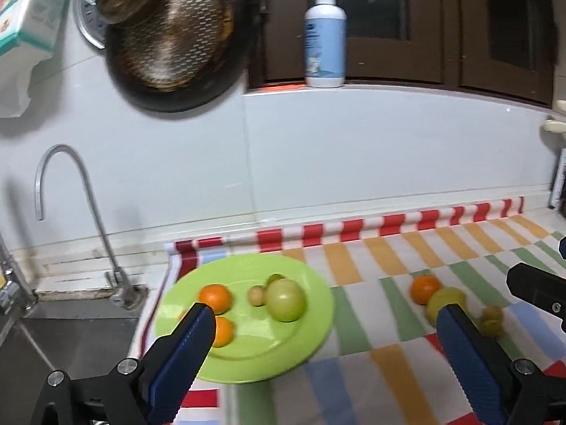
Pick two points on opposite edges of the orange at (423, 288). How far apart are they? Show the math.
True size ~ 3.9 cm
Edge pixels: (413, 300), (434, 276)
Size in the image = sqrt((434 - 413)**2 + (300 - 276)**2) = 32 px
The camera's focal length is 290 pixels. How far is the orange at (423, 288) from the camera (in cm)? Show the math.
Distance from the camera = focal length * true size / size in the image = 290 * 3.9 / 32 = 35.3 cm
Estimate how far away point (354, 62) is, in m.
0.44
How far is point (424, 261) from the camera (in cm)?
42.9
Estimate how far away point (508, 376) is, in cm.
6.2
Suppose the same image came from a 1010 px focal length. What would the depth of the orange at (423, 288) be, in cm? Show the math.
Distance from the camera = focal length * true size / size in the image = 1010 * 3.9 / 32 = 123.1 cm
